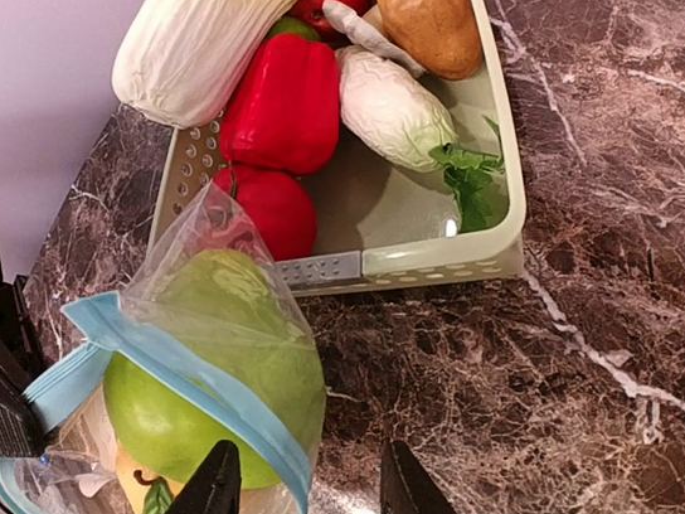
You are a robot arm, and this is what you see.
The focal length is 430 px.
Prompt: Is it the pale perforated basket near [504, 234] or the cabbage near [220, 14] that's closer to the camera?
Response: the pale perforated basket

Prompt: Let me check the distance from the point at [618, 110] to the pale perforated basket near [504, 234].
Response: 149 millimeters

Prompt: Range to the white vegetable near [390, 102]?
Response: 224 millimeters

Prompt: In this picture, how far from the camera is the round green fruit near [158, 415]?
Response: 101 millimeters

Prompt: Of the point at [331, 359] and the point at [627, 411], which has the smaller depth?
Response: the point at [627, 411]

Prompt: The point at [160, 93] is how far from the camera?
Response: 211 millimeters

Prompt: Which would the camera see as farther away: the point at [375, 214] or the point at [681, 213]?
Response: the point at [375, 214]

